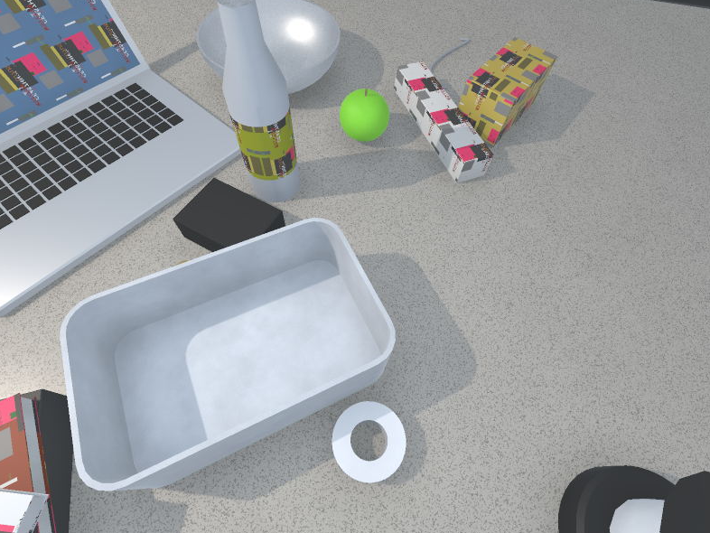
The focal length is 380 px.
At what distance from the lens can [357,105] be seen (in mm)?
472

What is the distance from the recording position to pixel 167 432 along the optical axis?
13.15 inches

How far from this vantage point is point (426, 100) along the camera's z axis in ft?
1.676

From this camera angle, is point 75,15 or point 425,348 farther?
point 75,15

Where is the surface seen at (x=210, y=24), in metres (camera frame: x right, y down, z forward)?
(-0.210, -0.352, 0.552)

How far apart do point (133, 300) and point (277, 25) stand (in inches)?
19.53

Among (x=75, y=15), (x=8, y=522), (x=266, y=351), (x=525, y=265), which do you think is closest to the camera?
(x=8, y=522)

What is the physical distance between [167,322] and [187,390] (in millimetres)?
75

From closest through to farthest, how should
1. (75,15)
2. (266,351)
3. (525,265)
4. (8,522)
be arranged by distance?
1. (8,522)
2. (266,351)
3. (525,265)
4. (75,15)

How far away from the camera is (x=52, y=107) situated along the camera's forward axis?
1.644 ft

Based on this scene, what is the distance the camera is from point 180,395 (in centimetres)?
34.9

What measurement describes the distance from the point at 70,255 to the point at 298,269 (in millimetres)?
242

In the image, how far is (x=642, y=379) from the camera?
375 millimetres

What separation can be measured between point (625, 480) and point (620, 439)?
5.6 centimetres

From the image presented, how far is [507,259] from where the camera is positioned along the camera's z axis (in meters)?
0.438

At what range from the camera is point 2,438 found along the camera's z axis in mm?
274

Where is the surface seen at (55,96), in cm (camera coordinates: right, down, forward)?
(-39.3, -22.3, 49.8)

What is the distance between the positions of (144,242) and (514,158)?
48.2 cm

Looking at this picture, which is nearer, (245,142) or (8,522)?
(8,522)

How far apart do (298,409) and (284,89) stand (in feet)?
0.940

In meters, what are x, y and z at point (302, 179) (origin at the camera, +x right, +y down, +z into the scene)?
(-0.068, -0.112, 0.485)

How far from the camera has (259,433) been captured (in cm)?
31.0
